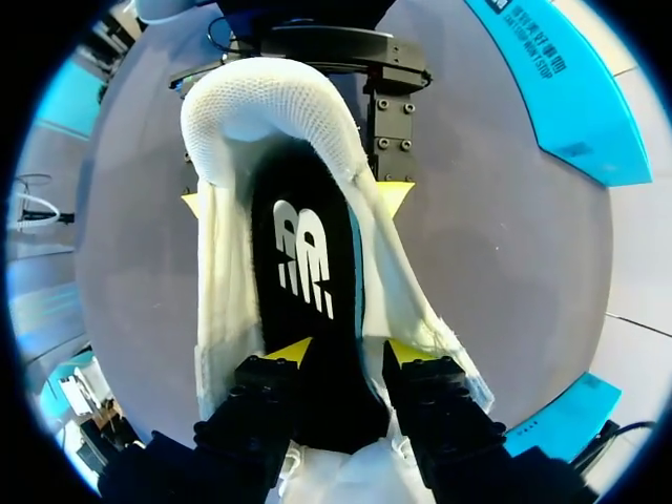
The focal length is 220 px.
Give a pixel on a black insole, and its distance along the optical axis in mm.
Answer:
(303, 263), 110 mm

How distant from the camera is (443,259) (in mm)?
162

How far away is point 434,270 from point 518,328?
0.132 meters

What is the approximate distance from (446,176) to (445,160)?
0.049ft

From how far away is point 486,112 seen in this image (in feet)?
0.511

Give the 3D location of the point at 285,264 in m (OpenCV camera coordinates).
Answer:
(-0.034, 0.003, 0.110)

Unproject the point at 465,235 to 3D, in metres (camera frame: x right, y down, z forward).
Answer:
(0.093, -0.018, 0.162)

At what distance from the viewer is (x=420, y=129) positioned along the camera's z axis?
0.152 meters

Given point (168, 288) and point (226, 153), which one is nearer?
point (226, 153)

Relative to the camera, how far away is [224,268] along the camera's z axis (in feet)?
0.238

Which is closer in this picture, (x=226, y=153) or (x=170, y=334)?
(x=226, y=153)

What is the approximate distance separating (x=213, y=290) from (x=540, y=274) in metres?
0.278

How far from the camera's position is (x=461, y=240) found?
0.162 metres

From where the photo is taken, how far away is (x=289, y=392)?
0.068 m

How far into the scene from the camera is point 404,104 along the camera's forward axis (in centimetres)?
9.0

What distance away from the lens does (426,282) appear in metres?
0.162

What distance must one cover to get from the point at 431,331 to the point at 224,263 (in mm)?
90

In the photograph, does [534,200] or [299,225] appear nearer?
[299,225]
